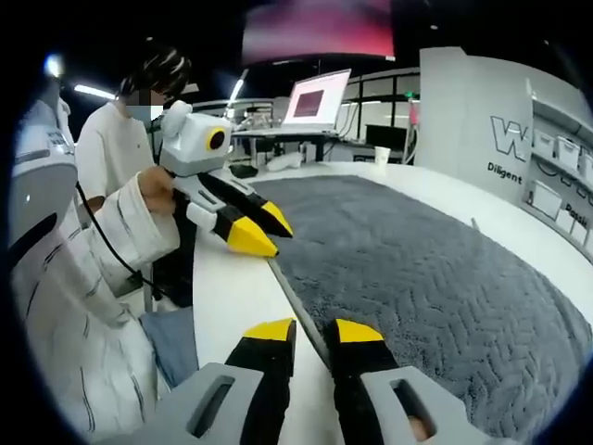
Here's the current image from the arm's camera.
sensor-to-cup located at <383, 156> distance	78.9 cm
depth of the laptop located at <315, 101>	62.8 cm
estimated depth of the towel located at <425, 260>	18.9 cm
